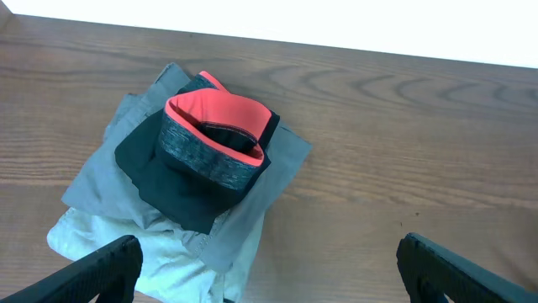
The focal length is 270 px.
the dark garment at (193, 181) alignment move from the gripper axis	0.095 metres to the left, 0.108 metres down
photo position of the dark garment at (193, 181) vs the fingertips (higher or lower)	higher
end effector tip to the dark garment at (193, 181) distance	0.259 metres
